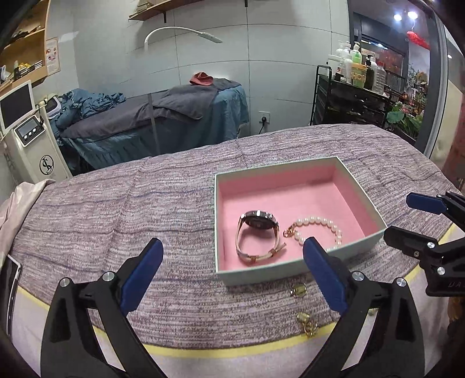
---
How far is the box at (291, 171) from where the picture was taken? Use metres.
approximately 0.261 metres
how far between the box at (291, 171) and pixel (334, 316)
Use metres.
approximately 0.209 metres
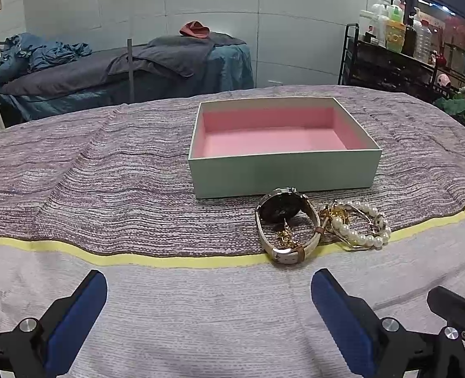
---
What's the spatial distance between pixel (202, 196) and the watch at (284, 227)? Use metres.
approximately 0.089 metres
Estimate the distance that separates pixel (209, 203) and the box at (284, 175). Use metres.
approximately 0.079 metres
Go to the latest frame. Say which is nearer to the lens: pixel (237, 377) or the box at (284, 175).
pixel (237, 377)
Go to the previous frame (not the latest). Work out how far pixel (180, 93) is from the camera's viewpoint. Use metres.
approximately 0.751 metres
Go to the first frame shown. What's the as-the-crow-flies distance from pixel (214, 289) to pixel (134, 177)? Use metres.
approximately 0.279 metres
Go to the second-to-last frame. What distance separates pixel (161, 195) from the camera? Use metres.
approximately 0.293 metres
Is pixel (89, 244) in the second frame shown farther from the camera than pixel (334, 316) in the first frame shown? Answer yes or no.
yes
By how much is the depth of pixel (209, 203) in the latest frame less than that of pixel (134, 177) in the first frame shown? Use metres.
0.082 metres
